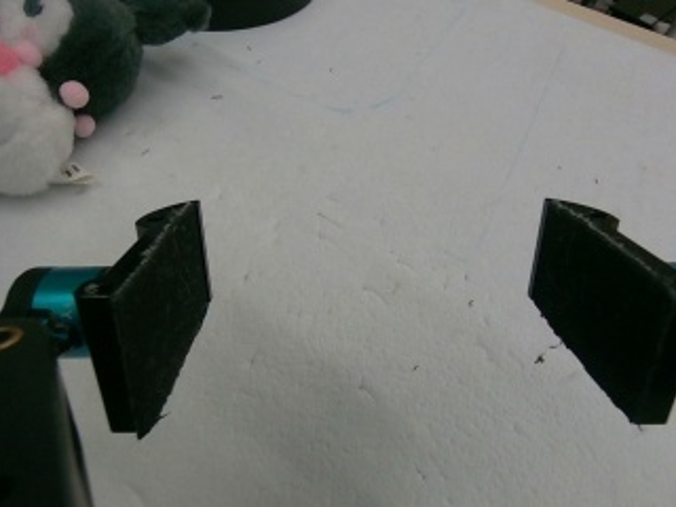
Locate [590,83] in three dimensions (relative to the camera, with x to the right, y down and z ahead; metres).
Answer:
(0.155, -0.104, 0.282)

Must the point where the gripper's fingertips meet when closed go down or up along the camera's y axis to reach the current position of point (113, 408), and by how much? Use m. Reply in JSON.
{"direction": "down", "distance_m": 0.019}

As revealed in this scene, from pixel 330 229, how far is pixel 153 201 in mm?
74

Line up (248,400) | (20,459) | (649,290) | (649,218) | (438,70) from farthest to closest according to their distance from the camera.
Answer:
1. (438,70)
2. (649,218)
3. (248,400)
4. (649,290)
5. (20,459)

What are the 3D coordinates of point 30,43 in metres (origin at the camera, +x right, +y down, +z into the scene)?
(-0.111, -0.076, 0.164)

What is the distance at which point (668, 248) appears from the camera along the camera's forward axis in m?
0.21

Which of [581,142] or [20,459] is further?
[581,142]

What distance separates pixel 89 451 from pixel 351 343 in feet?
0.28

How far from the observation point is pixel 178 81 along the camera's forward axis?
0.769ft

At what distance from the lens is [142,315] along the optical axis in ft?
0.26

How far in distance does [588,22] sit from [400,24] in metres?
0.15

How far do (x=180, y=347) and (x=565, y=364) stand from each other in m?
0.14

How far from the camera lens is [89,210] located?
0.595 feet

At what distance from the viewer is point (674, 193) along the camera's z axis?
23.1 centimetres

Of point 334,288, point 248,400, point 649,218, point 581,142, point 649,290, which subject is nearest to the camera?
point 649,290

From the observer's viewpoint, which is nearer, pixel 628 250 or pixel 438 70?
pixel 628 250

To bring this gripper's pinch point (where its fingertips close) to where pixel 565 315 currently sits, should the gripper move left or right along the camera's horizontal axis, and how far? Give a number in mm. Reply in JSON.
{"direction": "right", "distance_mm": 41}

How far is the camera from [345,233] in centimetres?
19.0

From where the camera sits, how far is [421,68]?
267 mm

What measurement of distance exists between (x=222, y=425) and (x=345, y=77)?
0.19 metres

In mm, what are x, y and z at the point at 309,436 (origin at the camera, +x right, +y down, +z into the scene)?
(-9, 57, 142)

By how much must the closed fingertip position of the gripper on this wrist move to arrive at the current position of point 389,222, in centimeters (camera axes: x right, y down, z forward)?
(1.4, -1.9, 8.4)

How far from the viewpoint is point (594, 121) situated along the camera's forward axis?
259 millimetres

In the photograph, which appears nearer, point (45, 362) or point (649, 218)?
point (45, 362)

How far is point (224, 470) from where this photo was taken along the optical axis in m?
0.13

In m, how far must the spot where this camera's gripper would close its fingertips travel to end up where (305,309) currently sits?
0.06

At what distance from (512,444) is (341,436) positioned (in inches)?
2.20
